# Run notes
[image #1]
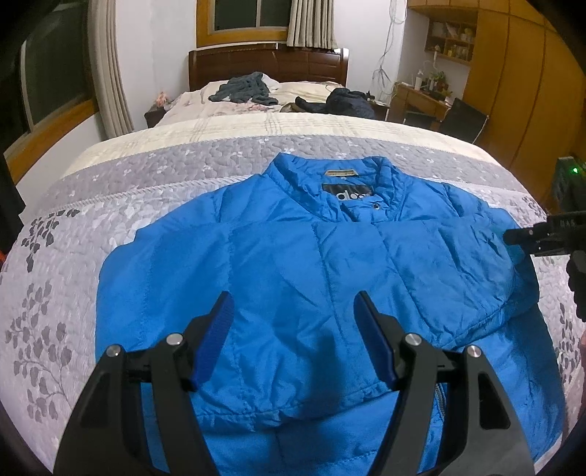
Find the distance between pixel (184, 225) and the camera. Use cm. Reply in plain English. The depth is 19.9 centimeters.
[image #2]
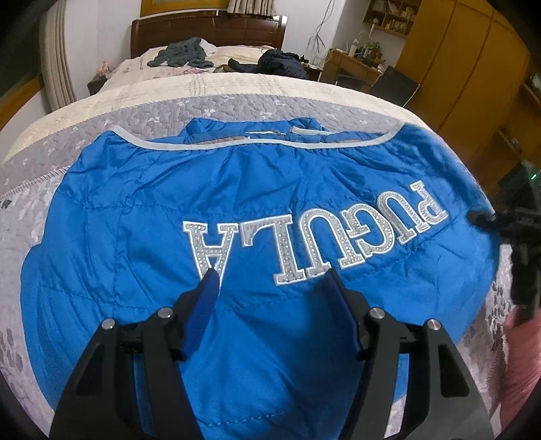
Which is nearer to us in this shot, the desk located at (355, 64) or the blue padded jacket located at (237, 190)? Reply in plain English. Going with the blue padded jacket.
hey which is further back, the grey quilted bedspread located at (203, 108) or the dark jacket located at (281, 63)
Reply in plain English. I think the dark jacket.
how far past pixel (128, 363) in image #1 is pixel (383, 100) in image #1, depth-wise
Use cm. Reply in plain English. Estimated 229.8 centimeters.
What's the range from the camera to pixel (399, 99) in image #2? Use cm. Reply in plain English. About 131.7 centimeters from the camera.
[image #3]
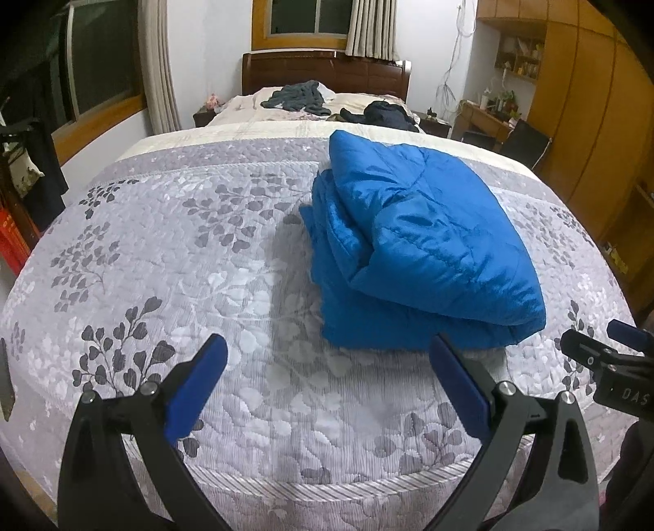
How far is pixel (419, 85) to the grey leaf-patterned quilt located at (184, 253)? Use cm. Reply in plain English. Roughly 301.9 centimeters in a straight line.
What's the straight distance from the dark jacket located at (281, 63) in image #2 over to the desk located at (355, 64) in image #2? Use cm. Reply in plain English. My estimate is 202.3 centimeters.
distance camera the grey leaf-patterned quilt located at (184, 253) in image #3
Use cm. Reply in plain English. I'd say 28.4 centimeters.
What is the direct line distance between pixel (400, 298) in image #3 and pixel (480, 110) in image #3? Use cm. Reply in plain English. 283.4 centimeters
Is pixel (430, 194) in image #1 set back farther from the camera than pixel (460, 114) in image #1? Nope
